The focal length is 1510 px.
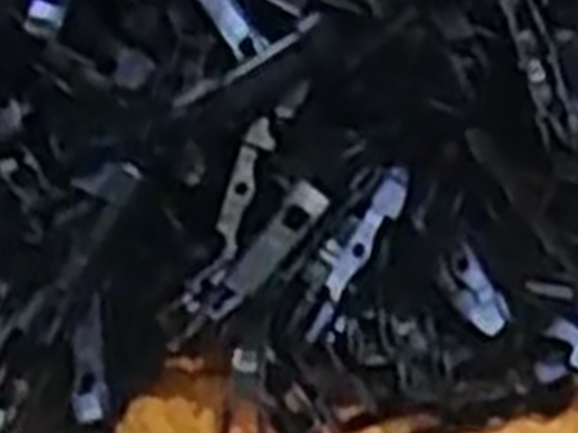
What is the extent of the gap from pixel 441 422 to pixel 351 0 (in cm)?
13.3

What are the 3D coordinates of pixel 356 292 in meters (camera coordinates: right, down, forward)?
(0.020, 0.022, 0.440)

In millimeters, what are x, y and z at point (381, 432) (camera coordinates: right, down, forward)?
(27, 63, 438)

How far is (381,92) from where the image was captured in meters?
0.471

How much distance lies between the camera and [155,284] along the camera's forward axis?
45.2 cm

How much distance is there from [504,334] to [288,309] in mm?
64

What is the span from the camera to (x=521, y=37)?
1.558 feet

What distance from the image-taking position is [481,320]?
1.457 ft

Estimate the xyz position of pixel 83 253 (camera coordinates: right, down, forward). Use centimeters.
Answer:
(-5.8, 1.1, 42.9)

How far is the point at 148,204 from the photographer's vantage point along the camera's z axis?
437mm

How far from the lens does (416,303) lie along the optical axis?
45.3cm

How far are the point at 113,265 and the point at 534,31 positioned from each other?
0.490 ft

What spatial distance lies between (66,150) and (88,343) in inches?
2.33

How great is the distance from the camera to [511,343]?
17.46 inches

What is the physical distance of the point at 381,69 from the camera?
475 millimetres

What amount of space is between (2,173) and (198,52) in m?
0.070

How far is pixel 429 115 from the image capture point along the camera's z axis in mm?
472
